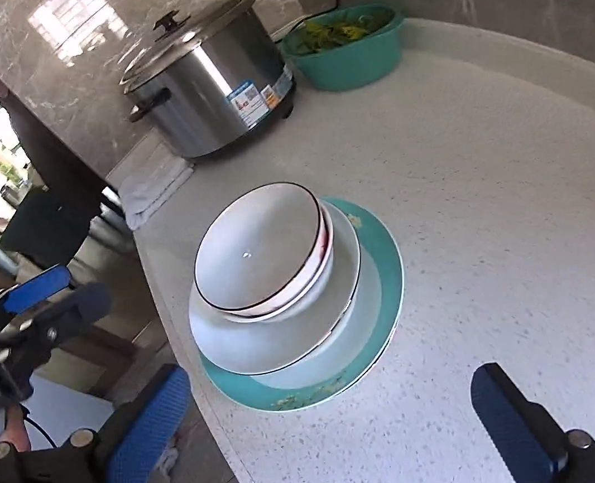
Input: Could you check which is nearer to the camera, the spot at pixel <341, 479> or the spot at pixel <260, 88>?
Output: the spot at pixel <341, 479>
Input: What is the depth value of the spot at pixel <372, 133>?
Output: 43.7 centimeters
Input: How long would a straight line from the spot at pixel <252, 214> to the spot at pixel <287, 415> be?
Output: 18.5 centimeters
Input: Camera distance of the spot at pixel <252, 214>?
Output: 28.9 centimeters
